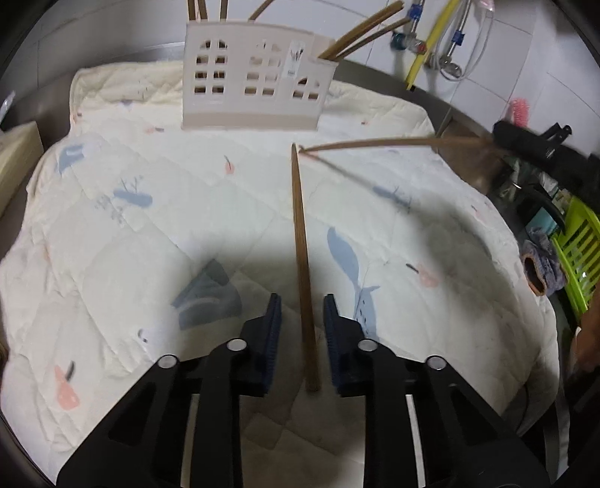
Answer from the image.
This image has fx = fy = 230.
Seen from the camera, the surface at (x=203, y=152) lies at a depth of 21.1 cm.
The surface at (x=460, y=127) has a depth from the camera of 32.2 cm.
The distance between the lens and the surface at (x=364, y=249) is 17.2 cm.
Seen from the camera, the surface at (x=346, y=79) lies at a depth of 35.3 cm.
